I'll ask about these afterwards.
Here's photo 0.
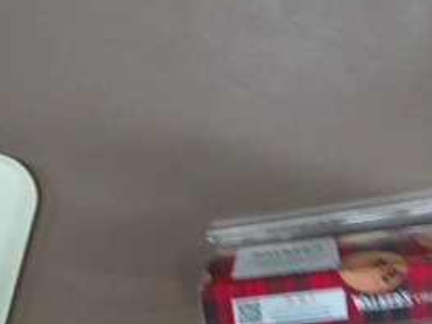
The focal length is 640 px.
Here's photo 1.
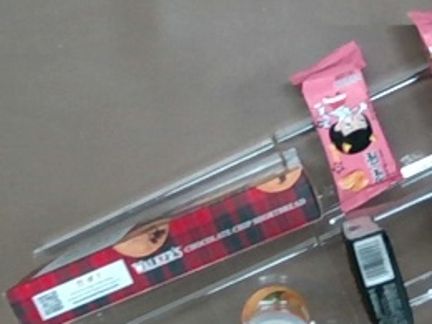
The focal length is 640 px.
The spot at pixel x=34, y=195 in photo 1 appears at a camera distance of 59.3 centimetres.
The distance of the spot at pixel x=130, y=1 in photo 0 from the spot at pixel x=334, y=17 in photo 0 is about 16.1 centimetres.
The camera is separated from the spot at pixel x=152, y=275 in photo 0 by 53.9 centimetres.
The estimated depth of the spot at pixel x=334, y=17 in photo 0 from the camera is 49.7 centimetres.
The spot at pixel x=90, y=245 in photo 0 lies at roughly 54.1 centimetres from the camera.
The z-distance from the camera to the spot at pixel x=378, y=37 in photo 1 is 55.2 centimetres.
